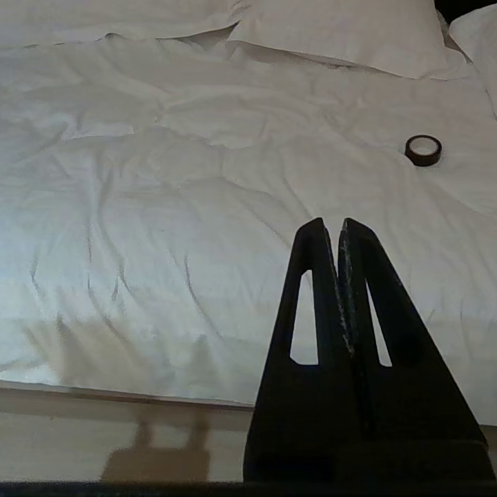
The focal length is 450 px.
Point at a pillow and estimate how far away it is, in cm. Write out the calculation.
Pixel: (382, 35)
Edge pixels: (230, 35), (443, 39)
Size in pixels = √((443 - 230)² + (39 - 35)²) = 213 px
True size ≈ 41.7 cm
Depth = focal length · true size / size in pixels = 450 · 41.7 / 213 = 88.1 cm
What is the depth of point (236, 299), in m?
0.53
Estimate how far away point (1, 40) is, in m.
0.95
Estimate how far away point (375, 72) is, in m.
0.88
